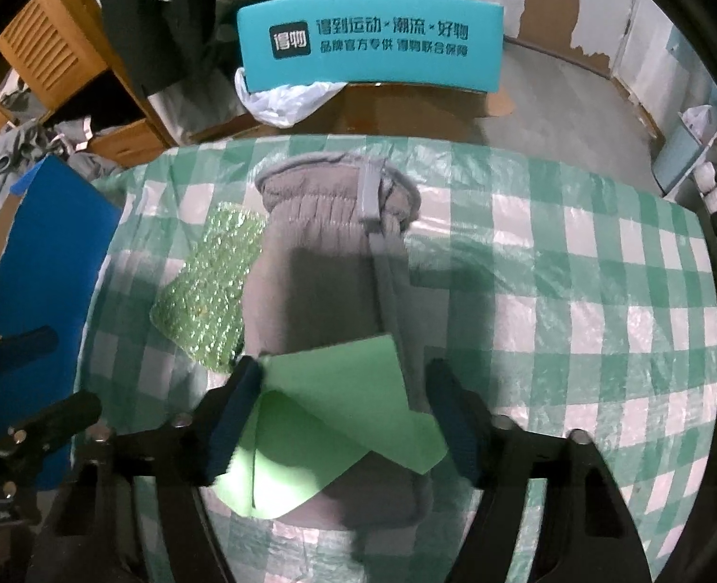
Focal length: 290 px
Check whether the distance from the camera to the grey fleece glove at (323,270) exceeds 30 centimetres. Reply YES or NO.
NO
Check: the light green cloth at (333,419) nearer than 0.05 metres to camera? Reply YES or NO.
NO
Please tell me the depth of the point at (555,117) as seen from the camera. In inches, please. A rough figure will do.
27 inches.
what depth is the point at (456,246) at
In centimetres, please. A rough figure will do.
I'd say 18 centimetres.
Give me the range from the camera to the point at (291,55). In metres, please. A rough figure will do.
About 0.28 metres.
